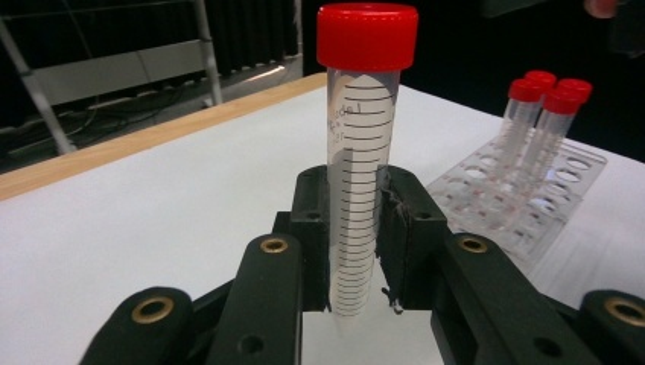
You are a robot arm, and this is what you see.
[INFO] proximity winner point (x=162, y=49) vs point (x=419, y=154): point (x=419, y=154)
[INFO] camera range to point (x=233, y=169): 36.8 centimeters
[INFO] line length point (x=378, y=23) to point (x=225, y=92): 226.3 centimeters
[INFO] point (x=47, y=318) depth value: 22.5 centimeters
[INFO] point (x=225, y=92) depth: 215.5 centimeters
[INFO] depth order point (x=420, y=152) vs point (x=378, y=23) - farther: point (x=420, y=152)
